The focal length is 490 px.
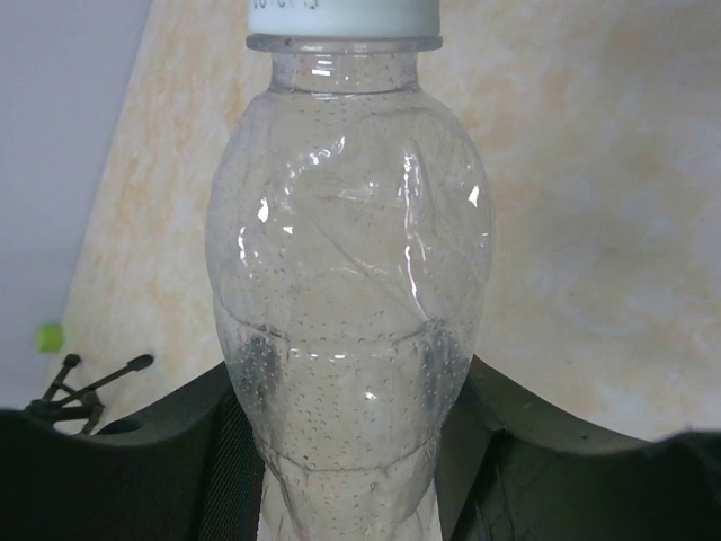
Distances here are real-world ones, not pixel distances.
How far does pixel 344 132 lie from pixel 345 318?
28 mm

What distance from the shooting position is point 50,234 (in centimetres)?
59.7

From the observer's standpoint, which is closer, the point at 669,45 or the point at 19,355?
the point at 669,45

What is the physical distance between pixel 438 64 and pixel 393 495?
262mm

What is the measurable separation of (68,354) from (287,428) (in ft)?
1.968

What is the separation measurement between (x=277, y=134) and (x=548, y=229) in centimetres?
19.2

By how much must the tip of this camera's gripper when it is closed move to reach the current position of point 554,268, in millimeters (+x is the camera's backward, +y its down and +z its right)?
(-82, -20, 94)

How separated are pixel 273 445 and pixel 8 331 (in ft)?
2.214

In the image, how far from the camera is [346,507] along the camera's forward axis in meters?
0.089

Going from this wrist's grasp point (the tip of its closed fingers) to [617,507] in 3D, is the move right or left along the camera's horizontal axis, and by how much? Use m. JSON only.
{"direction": "right", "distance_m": 0.029}

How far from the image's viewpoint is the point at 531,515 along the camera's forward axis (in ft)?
0.211

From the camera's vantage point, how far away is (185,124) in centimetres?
48.3

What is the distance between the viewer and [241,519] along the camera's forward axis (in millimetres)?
90

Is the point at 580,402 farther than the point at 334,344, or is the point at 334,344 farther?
the point at 580,402

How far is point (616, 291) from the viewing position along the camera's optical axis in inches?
8.39

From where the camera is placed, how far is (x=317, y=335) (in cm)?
7.5

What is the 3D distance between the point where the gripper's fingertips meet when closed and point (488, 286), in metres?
0.124

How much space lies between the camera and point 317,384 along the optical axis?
0.255ft

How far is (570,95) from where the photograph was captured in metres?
0.237

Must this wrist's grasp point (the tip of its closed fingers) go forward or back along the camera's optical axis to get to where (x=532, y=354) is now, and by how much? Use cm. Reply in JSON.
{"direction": "forward", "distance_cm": 8.4}

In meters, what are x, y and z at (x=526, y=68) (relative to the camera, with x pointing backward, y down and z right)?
(-0.254, -0.105, 0.086)

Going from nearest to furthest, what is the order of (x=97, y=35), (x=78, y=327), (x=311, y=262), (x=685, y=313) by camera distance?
(x=311, y=262) < (x=685, y=313) < (x=97, y=35) < (x=78, y=327)

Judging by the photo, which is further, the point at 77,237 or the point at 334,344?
the point at 77,237

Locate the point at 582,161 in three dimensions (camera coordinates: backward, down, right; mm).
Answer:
(-229, -51, 104)

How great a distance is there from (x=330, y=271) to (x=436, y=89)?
0.246 metres

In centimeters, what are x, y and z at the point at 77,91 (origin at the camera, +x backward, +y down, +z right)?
(-56.4, -21.1, -33.5)

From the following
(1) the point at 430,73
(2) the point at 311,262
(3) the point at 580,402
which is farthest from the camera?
(1) the point at 430,73
